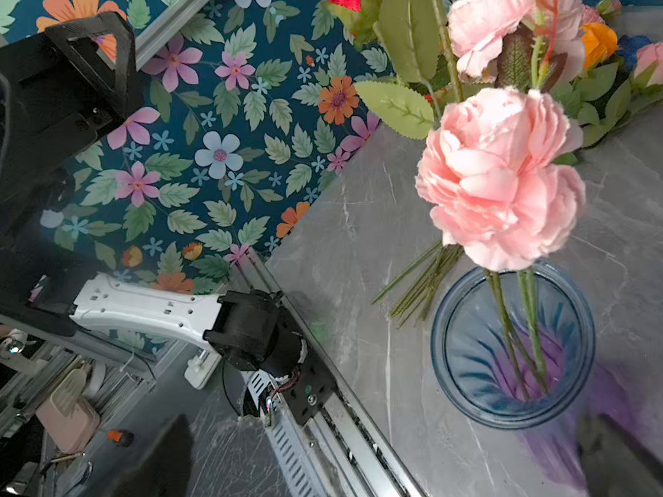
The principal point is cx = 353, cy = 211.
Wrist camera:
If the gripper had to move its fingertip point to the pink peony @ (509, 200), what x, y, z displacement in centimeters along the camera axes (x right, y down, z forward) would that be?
(5.1, -5.3, 6.4)
